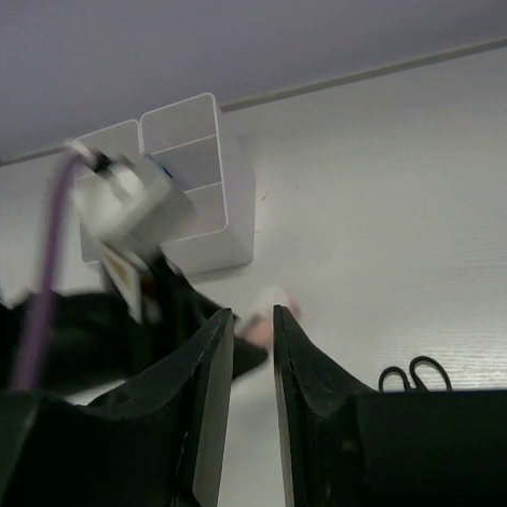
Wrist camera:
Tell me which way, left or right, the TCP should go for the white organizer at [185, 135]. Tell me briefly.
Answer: Left, no doubt.
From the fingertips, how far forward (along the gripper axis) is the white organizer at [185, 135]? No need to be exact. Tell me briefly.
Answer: The white organizer at [185, 135] is 14 inches ahead.
